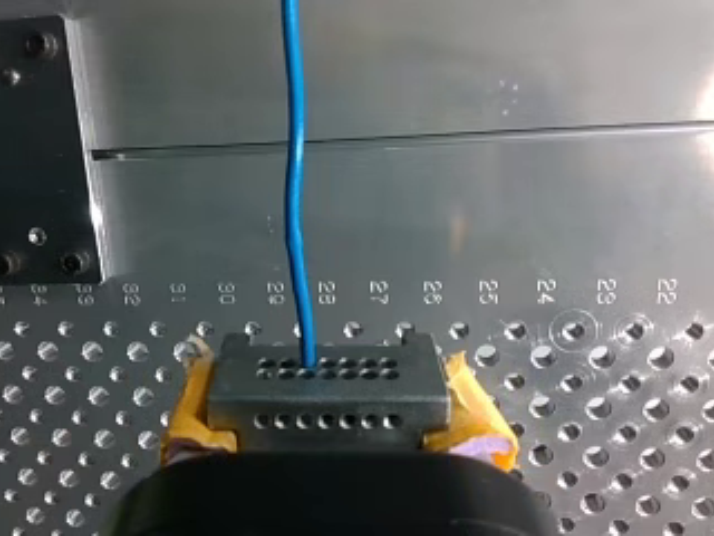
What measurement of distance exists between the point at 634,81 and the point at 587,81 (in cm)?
1.4

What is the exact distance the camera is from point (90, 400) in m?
0.279

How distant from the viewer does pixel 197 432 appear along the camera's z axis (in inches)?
4.27

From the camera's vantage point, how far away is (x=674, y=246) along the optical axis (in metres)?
0.238

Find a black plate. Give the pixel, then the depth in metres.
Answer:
(23, 144), 0.250 metres

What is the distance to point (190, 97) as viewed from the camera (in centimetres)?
24.3

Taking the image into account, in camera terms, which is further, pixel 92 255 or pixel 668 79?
pixel 92 255

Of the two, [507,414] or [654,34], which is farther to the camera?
[507,414]

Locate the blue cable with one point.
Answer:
(293, 202)

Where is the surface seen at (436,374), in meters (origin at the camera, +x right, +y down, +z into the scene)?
(0.014, 0.018, 0.117)

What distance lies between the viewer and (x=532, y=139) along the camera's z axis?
9.23 inches

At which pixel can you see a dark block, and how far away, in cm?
[364, 394], 11.0 cm

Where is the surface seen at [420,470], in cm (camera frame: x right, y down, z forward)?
(0.8, 2.5, 8.3)

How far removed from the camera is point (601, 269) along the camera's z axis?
0.243m

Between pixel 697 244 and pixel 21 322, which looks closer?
pixel 697 244

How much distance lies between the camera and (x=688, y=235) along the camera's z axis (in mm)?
237

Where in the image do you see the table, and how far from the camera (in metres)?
[621, 224], 0.238 metres

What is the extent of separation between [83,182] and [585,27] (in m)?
0.184

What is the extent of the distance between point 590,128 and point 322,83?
9.2 centimetres

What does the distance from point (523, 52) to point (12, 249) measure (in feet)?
0.672

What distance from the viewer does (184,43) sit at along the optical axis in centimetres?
23.9

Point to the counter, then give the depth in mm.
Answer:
(621,190), 235 mm
